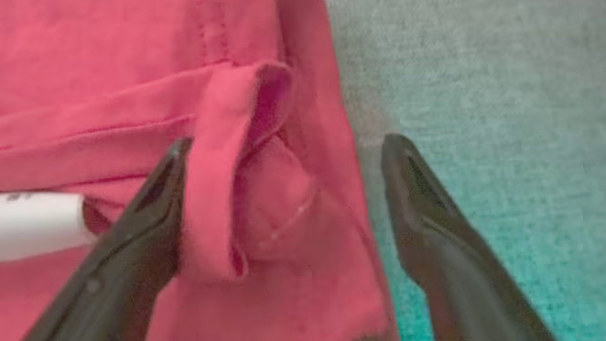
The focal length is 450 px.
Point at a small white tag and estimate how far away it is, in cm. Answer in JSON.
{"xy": [14, 225], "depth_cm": 8.8}
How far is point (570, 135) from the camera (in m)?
0.101
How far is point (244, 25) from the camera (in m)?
0.098
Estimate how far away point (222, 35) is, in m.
0.099
